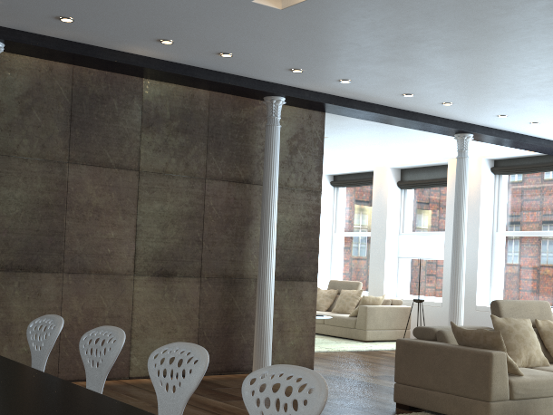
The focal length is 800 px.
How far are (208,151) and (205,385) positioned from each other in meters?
2.36

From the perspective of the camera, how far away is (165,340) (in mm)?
7824

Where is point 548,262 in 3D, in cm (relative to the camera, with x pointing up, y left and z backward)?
(-82, -404, -1213)

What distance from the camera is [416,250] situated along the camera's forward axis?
12.2m

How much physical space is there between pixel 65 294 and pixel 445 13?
404cm

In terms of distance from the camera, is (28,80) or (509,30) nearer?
(509,30)

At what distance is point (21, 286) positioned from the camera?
6.98 meters

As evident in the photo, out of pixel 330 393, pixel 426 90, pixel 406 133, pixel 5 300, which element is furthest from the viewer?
pixel 406 133

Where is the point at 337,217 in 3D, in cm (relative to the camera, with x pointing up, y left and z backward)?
(-21, -121, -1605)

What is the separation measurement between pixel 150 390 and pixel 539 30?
4.34 meters

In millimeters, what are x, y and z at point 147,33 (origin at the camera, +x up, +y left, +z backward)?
(1414, 1052, -6577)

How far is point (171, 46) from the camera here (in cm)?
696

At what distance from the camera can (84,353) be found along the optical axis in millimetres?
3814

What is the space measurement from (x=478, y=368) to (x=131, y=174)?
3.64 m

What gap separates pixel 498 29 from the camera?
6.15m

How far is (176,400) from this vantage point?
10.1 feet

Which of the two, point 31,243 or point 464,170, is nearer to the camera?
point 31,243

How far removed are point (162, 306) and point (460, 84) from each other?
11.9 feet

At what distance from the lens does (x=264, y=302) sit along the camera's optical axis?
26.9 feet

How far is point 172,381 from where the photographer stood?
10.2ft

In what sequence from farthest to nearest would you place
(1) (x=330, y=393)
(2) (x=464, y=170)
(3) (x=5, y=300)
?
(2) (x=464, y=170)
(1) (x=330, y=393)
(3) (x=5, y=300)

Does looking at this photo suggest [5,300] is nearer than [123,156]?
Yes

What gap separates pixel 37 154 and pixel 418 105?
166 inches
